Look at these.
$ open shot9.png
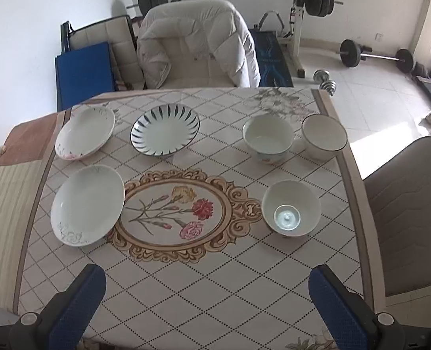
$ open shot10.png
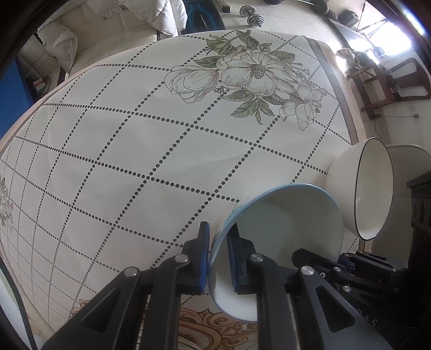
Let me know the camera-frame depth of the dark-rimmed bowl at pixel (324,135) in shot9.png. 54.2 cm.
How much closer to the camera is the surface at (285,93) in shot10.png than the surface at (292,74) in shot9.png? 163.3 cm.
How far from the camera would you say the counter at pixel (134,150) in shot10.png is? 13.3 cm.
